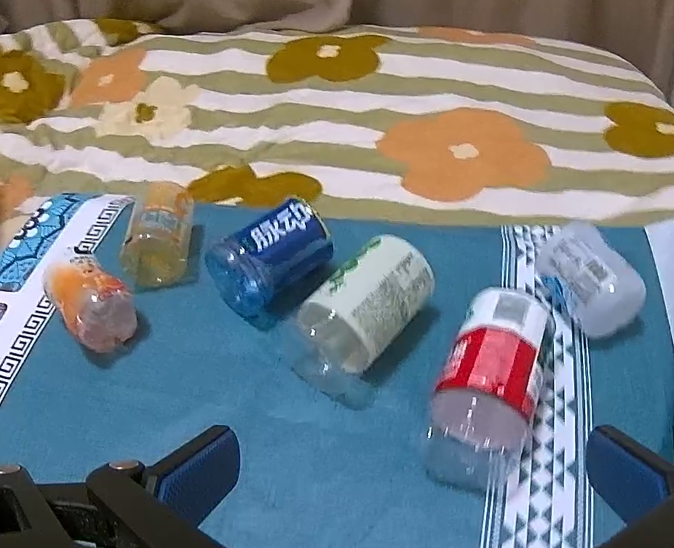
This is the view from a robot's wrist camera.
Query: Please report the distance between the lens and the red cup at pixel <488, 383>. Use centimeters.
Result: 29.9 cm
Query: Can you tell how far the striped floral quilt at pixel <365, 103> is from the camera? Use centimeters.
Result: 101.0 cm
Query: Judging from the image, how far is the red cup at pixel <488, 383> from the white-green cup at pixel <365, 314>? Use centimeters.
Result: 9.3 cm
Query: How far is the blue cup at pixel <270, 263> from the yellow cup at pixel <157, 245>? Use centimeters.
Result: 10.9 cm
